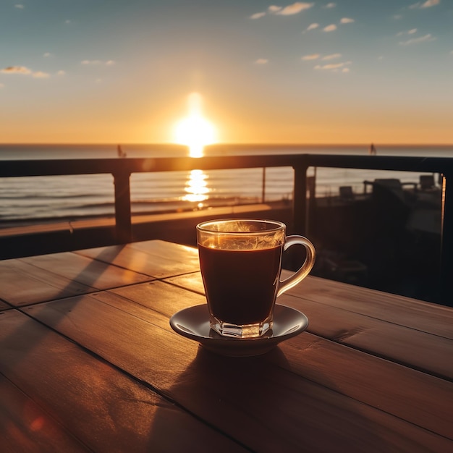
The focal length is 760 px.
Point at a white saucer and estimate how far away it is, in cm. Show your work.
Position in the image: (238, 346)
Edges: (171, 327), (302, 331)
Apparent size = √((302 − 171)² + (331 − 327)²) = 131 px
Actual size ≈ 12.7 cm
Distance from the camera = focal length × actual size ÷ apparent size = 760 × 12.7 ÷ 131 = 73.7 cm
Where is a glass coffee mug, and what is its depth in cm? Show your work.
Position in the image: (246, 272)
Edges: (234, 336), (255, 220)
Apparent size = √((255 − 234)² + (336 − 220)²) = 118 px
Actual size ≈ 11.5 cm
Distance from the camera = focal length × actual size ÷ apparent size = 760 × 11.5 ÷ 118 = 74.1 cm
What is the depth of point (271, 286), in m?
0.744
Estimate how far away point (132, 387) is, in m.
0.641
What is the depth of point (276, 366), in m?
0.681
